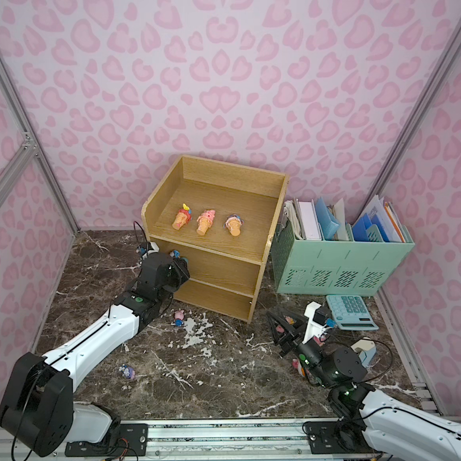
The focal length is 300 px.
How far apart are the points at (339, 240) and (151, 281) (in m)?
0.584
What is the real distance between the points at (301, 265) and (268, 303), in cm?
18.6
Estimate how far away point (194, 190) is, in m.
0.894
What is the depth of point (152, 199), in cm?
74.7
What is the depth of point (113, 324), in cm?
54.6
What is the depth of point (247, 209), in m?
0.833
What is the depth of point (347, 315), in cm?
95.3
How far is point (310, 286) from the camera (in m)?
0.987
